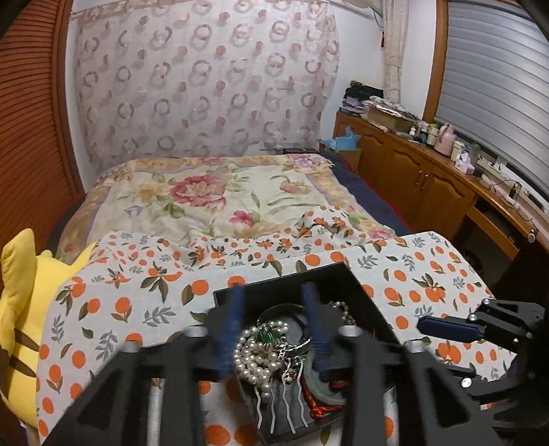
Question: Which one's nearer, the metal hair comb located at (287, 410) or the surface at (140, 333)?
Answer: metal hair comb located at (287, 410)

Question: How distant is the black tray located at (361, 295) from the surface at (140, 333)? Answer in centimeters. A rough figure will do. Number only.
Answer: 22

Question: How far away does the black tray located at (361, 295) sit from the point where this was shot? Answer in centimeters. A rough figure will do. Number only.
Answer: 19

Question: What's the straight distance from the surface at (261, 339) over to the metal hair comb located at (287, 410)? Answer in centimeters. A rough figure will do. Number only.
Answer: 7

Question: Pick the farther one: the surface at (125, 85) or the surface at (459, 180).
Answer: surface at (125, 85)

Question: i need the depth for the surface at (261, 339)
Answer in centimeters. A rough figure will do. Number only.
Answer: 17

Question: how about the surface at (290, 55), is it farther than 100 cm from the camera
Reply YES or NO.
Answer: YES

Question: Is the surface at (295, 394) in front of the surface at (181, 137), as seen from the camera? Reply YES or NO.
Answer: YES

